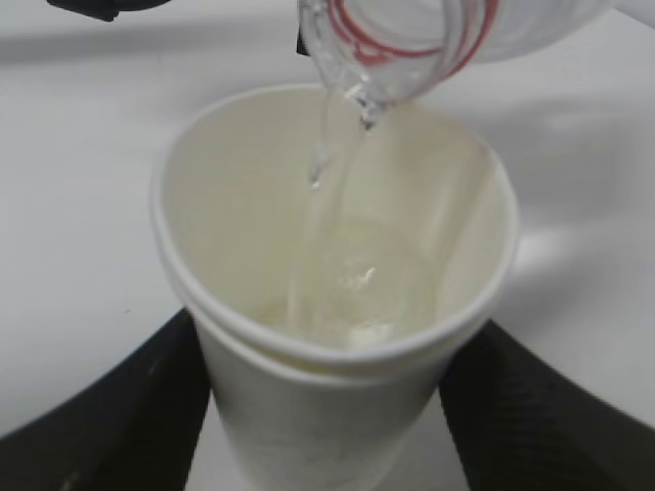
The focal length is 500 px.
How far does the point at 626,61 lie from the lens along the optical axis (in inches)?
16.76

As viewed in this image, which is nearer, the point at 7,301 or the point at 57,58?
the point at 7,301

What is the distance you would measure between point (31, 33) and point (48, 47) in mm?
42

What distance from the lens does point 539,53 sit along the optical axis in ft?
1.43

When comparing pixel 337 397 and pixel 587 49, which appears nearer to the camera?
pixel 337 397

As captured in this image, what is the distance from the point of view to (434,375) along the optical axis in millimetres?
100

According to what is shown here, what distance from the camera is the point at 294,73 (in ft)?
1.29

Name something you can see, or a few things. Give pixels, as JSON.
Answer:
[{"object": "cup", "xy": [334, 338]}]

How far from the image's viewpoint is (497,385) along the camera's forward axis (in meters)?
0.09

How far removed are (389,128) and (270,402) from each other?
6.7 cm

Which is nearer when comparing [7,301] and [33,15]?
[7,301]

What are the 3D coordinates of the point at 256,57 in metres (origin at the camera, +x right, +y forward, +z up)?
(-0.060, 0.411, 0.138)

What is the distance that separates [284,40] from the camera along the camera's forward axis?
439 millimetres

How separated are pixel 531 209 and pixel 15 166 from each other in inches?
11.36

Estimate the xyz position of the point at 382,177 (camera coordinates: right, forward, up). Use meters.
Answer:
(0.013, 0.129, 0.013)

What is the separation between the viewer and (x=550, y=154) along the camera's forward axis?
0.32 meters

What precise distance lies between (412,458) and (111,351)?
120 millimetres

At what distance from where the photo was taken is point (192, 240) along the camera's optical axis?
0.12 m
